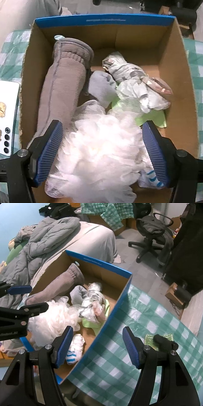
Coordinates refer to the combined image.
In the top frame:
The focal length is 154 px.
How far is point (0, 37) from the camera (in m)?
0.585
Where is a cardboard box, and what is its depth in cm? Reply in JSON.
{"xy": [187, 73], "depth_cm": 18.0}
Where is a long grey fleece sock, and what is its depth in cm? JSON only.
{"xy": [62, 84], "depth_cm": 19.1}
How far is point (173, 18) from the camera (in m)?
0.198
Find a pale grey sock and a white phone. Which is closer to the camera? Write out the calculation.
Pale grey sock: pixel (101, 85), depth ≈ 22.7 cm
White phone: pixel (2, 116), depth ≈ 25.7 cm
Compare the depths: 22.7 < 25.7
Answer: pale grey sock
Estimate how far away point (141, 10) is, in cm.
112.1
